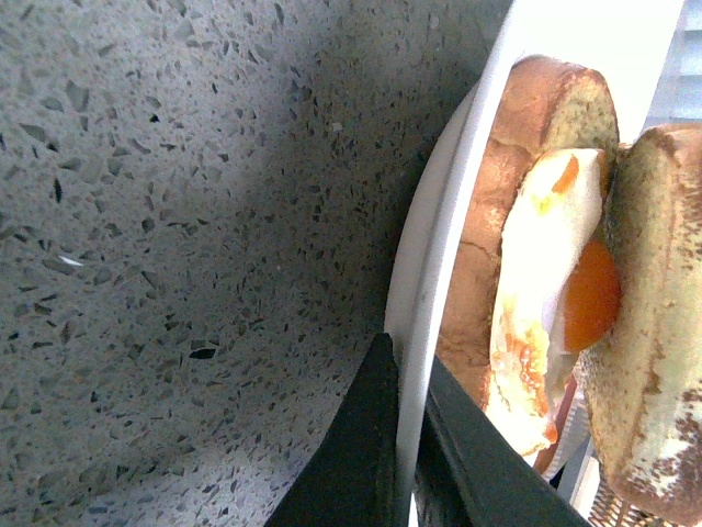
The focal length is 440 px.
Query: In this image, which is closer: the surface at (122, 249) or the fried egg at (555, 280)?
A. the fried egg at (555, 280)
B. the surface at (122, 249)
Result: B.
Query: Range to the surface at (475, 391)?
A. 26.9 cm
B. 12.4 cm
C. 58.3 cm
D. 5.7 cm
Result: B.
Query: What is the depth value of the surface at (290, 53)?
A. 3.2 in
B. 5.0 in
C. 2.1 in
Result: A.
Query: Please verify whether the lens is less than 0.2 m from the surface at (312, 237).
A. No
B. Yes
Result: B.
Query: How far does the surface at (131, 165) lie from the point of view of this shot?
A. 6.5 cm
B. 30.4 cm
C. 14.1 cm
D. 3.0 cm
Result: A.
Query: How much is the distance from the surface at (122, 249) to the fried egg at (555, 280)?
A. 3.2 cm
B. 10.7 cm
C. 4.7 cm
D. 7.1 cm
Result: B.
